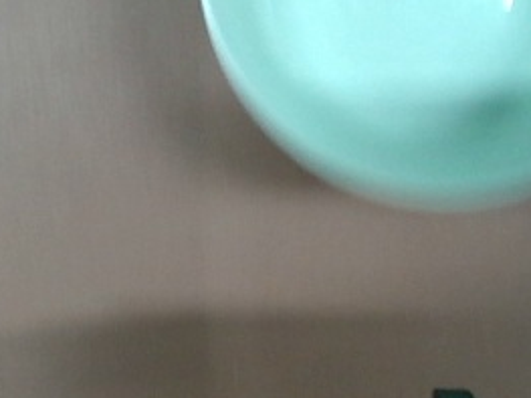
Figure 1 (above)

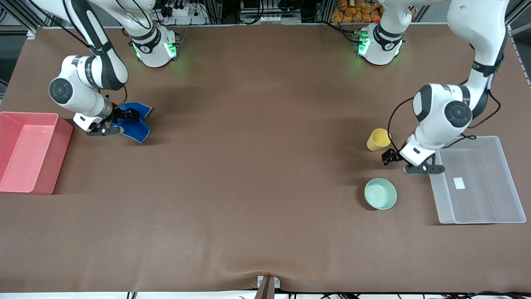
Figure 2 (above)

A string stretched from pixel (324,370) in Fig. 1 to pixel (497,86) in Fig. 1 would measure 0.098 m.
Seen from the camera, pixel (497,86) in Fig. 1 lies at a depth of 0.226 m.
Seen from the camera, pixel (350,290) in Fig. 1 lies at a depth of 0.235 m.
